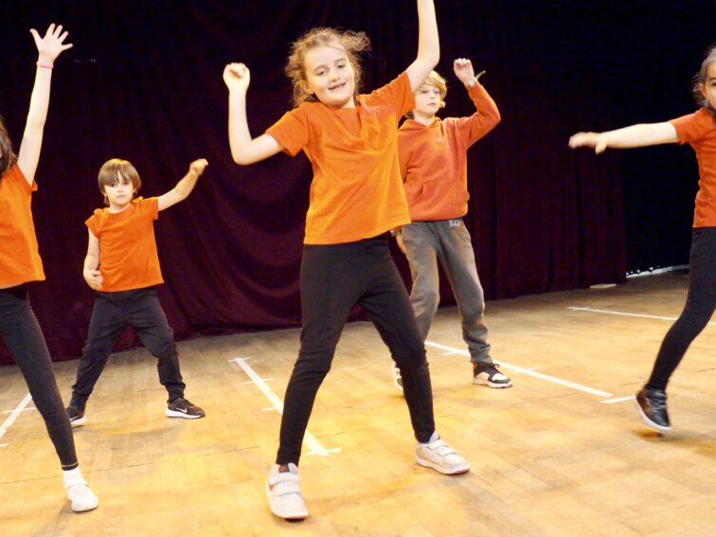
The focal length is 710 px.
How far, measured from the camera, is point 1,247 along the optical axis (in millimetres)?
2366

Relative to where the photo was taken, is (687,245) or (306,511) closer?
(306,511)

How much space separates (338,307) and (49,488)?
1451 millimetres

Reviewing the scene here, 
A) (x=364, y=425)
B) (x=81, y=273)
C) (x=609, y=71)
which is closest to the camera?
(x=364, y=425)

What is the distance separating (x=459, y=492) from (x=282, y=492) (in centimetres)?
56

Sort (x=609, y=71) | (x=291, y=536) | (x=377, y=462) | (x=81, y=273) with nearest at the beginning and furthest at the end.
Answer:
(x=291, y=536)
(x=377, y=462)
(x=81, y=273)
(x=609, y=71)

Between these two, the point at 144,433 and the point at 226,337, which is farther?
the point at 226,337

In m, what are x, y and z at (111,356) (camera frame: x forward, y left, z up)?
(6.44, 2.25, -0.80)

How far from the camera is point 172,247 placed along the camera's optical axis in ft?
23.4

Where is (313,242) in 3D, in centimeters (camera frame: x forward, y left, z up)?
(228, 14, 8)

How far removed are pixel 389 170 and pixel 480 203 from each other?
19.7ft

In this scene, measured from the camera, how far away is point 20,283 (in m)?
2.42

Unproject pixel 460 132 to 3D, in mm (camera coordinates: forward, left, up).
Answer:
(3775, -542, 722)

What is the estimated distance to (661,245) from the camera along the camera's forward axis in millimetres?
9161

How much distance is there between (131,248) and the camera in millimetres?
3803

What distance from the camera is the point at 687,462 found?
237cm

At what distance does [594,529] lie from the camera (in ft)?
6.32

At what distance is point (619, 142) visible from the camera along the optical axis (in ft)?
8.52

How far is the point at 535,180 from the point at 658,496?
6707 millimetres

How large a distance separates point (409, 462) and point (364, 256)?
2.78 feet

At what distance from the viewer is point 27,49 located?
22.0 feet

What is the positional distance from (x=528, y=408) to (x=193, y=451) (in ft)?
4.89

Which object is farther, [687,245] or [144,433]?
[687,245]
